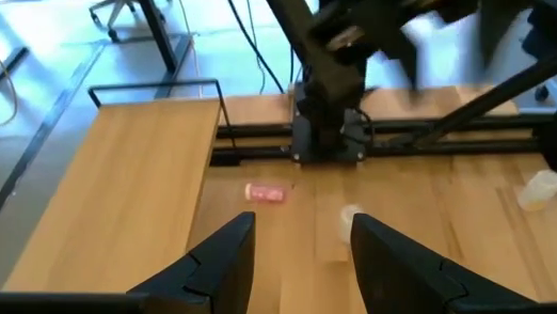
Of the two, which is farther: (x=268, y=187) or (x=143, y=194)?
(x=268, y=187)

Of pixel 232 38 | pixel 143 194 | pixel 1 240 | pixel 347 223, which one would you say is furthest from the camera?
pixel 232 38

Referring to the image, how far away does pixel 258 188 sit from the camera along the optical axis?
0.584 m

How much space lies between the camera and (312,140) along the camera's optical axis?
1.987 ft

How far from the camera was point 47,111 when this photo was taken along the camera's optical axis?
2.206 m

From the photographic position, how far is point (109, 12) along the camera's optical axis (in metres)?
2.899

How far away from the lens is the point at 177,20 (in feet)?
8.889

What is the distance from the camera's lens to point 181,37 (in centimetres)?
254.1

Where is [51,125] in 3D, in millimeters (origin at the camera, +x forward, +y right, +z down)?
(2112, -1408, -195)

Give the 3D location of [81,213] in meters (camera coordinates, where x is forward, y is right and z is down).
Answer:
(0.414, -0.241, 0.069)

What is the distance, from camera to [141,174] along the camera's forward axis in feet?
1.459

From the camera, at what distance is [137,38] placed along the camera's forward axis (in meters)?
2.647

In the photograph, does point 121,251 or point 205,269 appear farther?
point 121,251

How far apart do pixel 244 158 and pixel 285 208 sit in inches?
5.06

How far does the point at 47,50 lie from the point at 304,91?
2.974 metres

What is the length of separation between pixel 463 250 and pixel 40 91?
2737mm

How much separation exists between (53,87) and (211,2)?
136.6 cm

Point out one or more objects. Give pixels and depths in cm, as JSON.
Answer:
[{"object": "pink bottle", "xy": [266, 192], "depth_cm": 57.7}]
